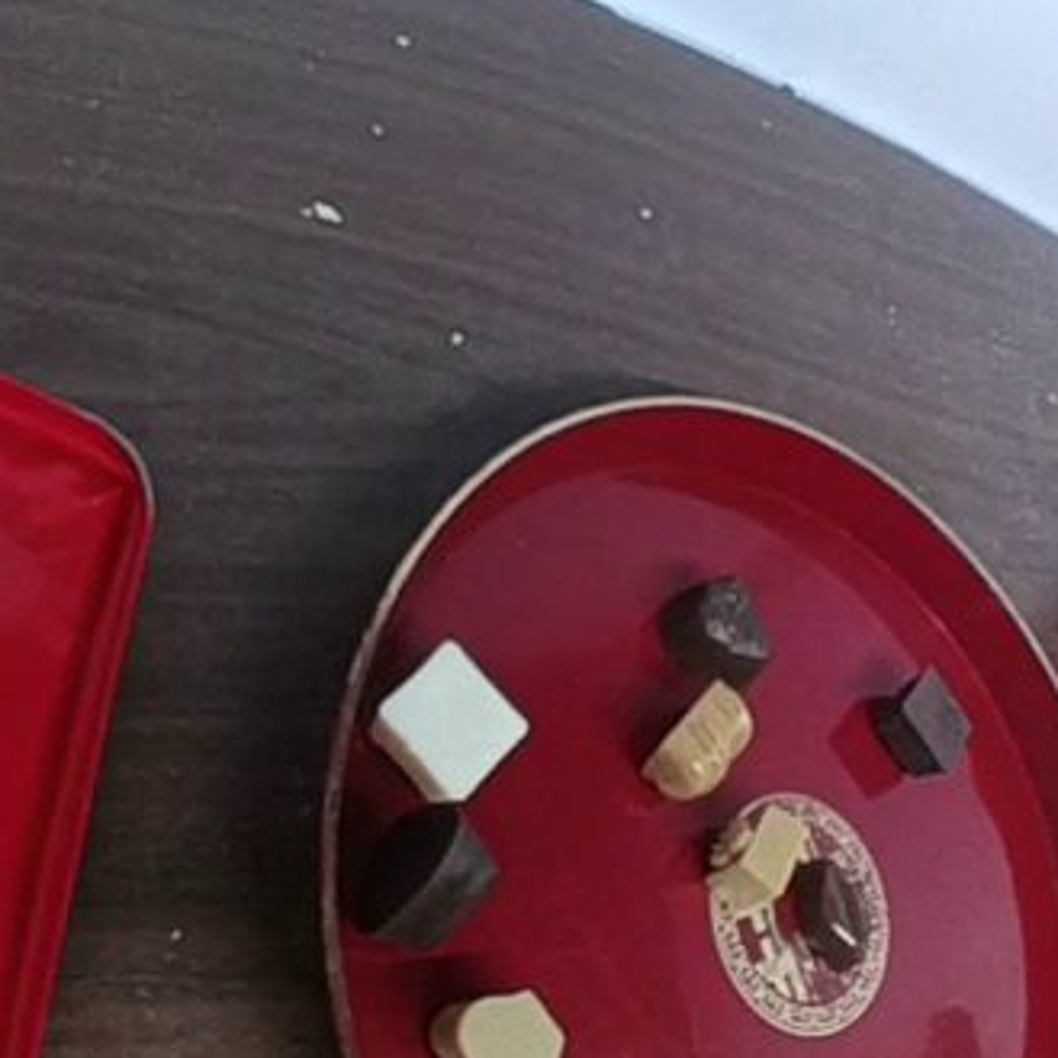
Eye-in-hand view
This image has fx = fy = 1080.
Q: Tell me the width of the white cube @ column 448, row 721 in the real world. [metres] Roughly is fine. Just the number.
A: 0.03
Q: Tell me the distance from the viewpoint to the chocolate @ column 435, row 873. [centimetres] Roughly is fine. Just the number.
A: 20
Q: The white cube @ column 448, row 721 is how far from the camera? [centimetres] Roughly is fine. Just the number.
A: 23
